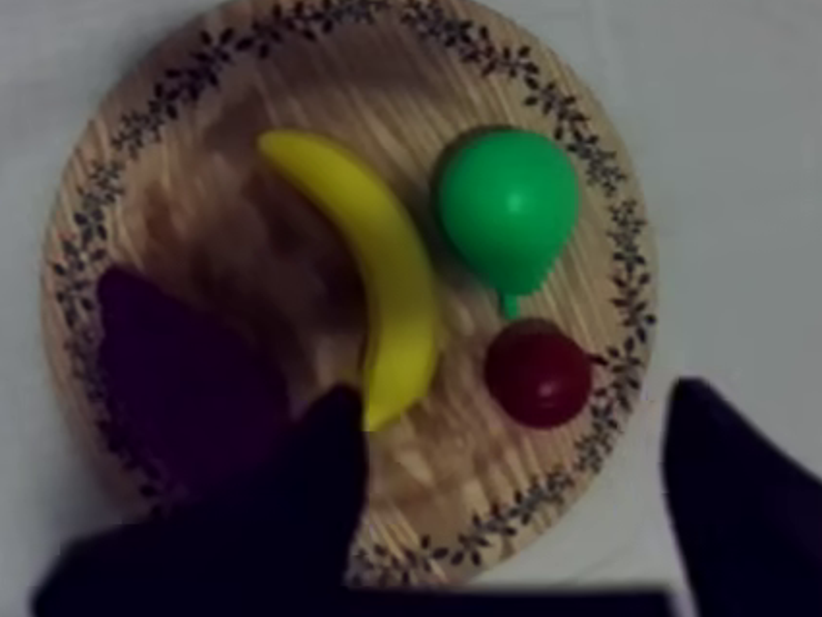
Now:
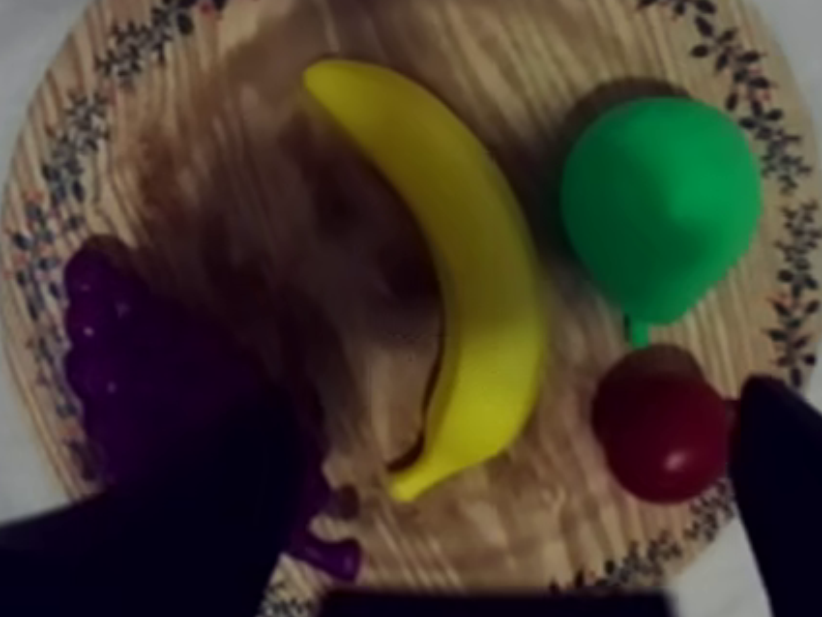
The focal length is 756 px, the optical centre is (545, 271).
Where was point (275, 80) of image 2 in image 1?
[235, 148]
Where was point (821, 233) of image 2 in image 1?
[642, 221]
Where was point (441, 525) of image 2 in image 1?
[382, 469]
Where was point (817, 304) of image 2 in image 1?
[648, 276]
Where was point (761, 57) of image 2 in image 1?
[576, 99]
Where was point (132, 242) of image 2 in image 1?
[142, 267]
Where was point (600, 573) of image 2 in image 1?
[511, 503]
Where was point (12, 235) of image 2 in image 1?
[53, 265]
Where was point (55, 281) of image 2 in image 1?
[86, 297]
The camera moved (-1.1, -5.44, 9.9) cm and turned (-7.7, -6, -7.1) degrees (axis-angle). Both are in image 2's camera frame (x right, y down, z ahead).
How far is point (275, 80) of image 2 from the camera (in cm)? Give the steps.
Match in image 1: (235, 148)
Lens distortion: too large to triangulate
Depth ≈ 22.3 cm
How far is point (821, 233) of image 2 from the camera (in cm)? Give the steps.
Match in image 1: (642, 221)
Lens distortion: too large to triangulate
Depth ≈ 28.5 cm
